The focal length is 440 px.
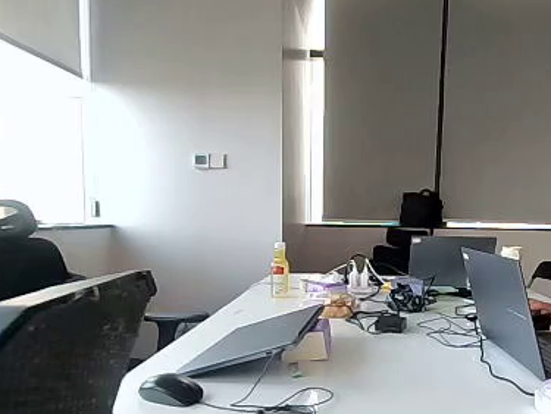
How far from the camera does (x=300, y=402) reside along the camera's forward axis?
686mm

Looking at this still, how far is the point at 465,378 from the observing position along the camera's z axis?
0.759m

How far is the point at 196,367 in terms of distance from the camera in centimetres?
79.6

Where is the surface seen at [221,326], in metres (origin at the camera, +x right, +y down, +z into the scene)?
(-0.137, 0.308, 1.153)

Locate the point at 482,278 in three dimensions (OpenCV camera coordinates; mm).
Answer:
(461, 157, 928)

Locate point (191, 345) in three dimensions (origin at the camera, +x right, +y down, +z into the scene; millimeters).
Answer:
(-182, 306, 997)

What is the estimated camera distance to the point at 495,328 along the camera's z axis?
2.950ft

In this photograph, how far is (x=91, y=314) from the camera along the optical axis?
7.7cm

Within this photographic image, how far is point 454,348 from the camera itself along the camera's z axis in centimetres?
92.8

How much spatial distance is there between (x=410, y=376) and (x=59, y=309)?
0.820 m

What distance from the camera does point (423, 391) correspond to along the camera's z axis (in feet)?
2.320

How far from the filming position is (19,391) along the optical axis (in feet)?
0.204

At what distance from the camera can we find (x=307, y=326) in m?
0.877
